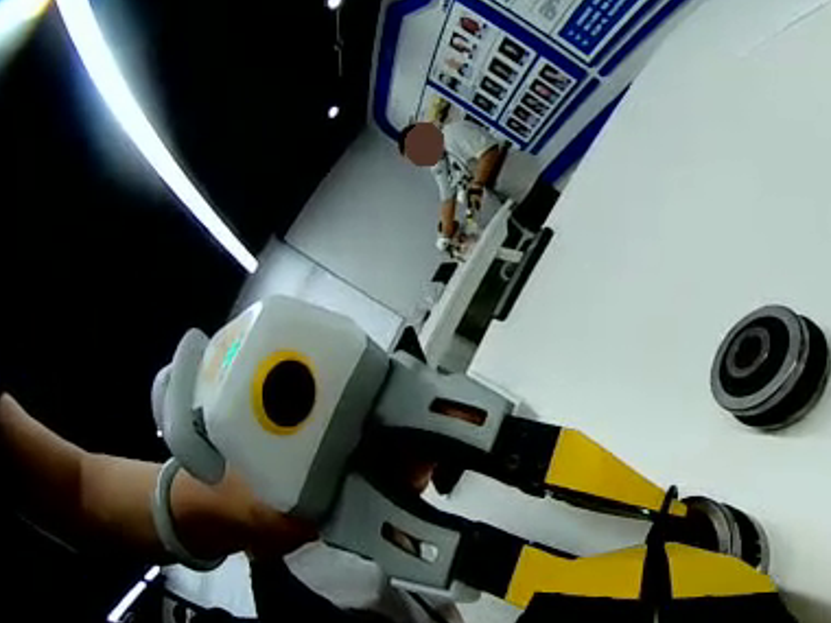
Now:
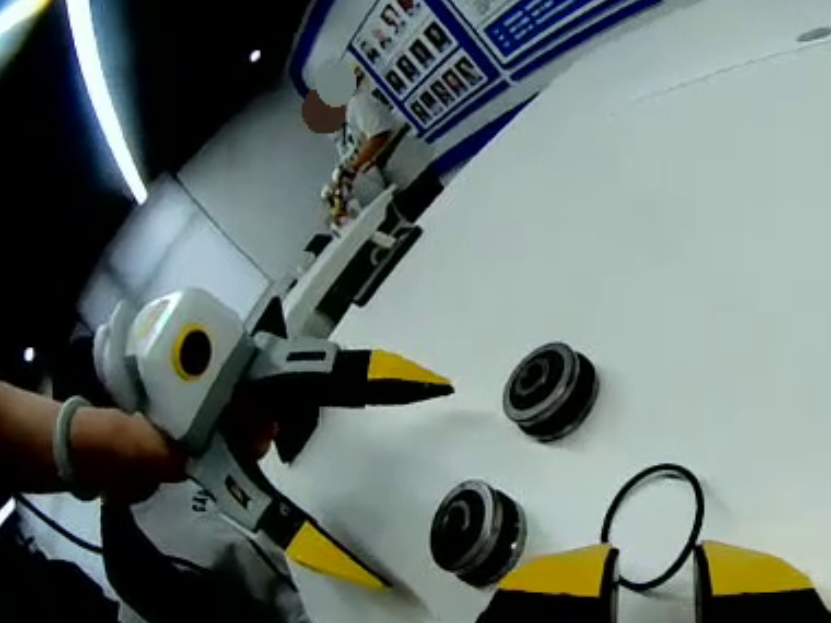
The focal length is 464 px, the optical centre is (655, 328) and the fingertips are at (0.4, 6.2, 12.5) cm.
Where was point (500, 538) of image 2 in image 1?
[745, 560]
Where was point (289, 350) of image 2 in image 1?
[431, 382]
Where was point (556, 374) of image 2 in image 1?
[781, 346]
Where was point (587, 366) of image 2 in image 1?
[815, 331]
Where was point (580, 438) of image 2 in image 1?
[815, 421]
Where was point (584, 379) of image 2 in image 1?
[816, 348]
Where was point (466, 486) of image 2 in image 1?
[693, 506]
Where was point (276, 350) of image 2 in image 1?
[410, 376]
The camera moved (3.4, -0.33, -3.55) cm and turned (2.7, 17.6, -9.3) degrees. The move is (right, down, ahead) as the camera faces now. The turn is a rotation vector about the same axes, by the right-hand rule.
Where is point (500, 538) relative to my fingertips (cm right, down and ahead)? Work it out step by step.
In image 1: (745, 560)
Lens distortion: too large to triangulate
Depth by eye: about 15.4 cm
Right of the camera: about -5.8 cm
Down from the camera: about 7.9 cm
Offset = (right, down, depth) - fingertips = (-5.8, 7.9, 15.4) - (0.4, 6.2, 12.5) = (-6.2, 1.7, 2.9) cm
Would the fingertips close on that exact spot? no
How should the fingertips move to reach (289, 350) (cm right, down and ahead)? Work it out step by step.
In image 1: (431, 382)
Lens distortion: too large to triangulate
Depth by eye: about 20.1 cm
Right of the camera: about -20.6 cm
Down from the camera: about 1.2 cm
Offset = (right, down, depth) - fingertips = (-20.6, 1.2, 20.1) - (0.4, 6.2, 12.5) = (-21.0, -5.0, 7.6) cm
Would the fingertips close on that exact spot? no
